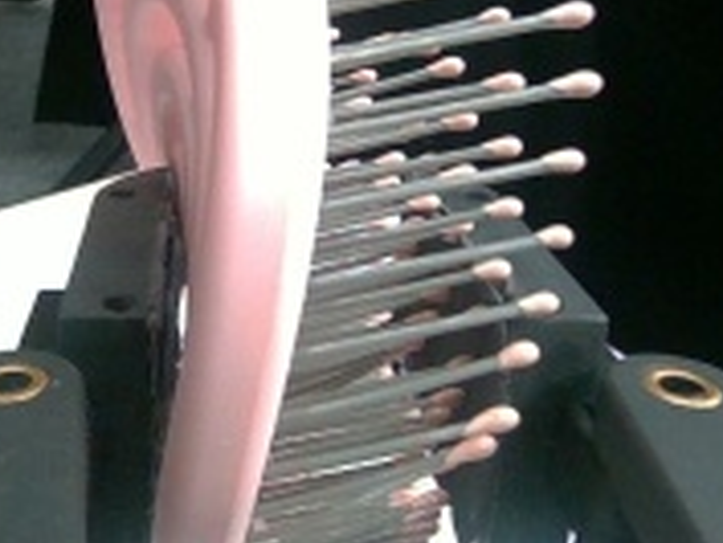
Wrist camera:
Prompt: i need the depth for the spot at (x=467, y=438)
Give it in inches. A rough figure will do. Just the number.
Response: 3

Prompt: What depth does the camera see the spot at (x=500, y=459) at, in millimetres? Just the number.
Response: 88

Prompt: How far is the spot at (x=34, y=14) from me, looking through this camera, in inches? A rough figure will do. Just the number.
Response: 91

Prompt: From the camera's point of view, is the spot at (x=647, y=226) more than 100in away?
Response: no

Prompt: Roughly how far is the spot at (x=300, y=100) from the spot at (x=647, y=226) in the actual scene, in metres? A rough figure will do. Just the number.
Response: 1.28

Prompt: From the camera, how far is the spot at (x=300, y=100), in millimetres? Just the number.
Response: 65

